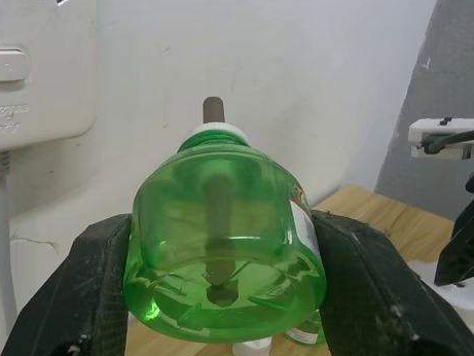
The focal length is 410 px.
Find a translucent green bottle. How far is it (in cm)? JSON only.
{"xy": [223, 248], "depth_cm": 7.6}
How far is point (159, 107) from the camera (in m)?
0.268
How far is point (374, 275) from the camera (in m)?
0.066
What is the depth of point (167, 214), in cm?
8.4
